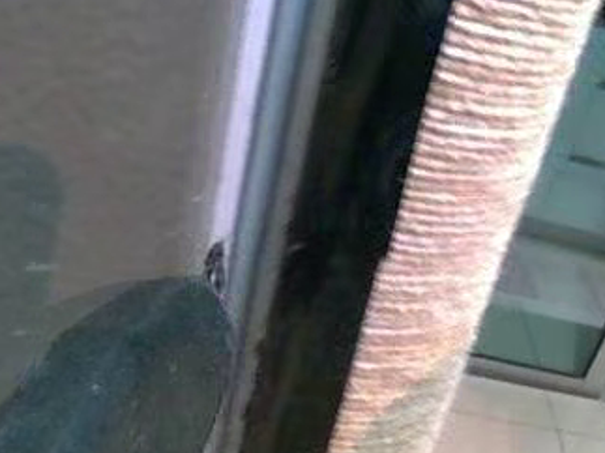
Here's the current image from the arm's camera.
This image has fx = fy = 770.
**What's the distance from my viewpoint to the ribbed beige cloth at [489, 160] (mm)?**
86 mm

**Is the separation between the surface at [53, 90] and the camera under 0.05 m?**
no

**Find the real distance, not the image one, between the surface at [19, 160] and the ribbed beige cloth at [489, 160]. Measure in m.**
0.055 m

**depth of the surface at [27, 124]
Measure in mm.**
93 mm

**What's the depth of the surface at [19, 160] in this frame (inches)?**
3.7 in

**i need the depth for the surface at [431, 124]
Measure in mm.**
84 mm

